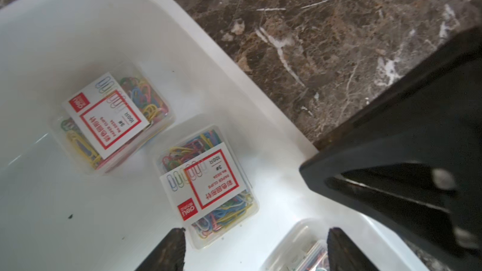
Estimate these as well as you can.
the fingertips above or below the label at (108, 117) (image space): Below.
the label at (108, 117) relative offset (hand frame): Left: 10.0 centimeters; up: 3.0 centimeters; forward: 6.3 centimeters.
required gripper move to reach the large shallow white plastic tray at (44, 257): Left: 14.4 centimeters; down: 5.0 centimeters; forward: 2.2 centimeters.
